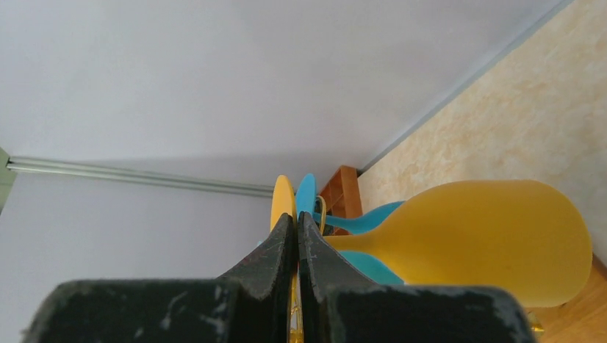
How far from the camera would you say the spot at (139, 222) is?
[a] 408.0 cm
[b] 44.3 cm
[c] 194.7 cm
[d] 92.9 cm
d
what is distance of the spot at (550, 64) to the camera
[a] 42.0 cm
[b] 77.0 cm
a
Would the spot at (411, 13) be more than 33 cm from the camera in this shot?
[a] Yes
[b] No
a
What depth does the camera see the spot at (128, 22) at?
[a] 79.4 cm
[b] 48.9 cm
b
Estimate the distance between the camera and the spot at (289, 176).
[a] 36.9 cm
[b] 99.9 cm
[c] 22.4 cm
[d] 60.7 cm
b
What's the camera's distance to the spot at (213, 219)?
[a] 150.4 cm
[b] 66.3 cm
[c] 44.0 cm
[d] 99.9 cm
d
What's the z-distance of the spot at (150, 256) from the camera?
[a] 90.3 cm
[b] 489.6 cm
[c] 158.6 cm
[d] 278.7 cm
a
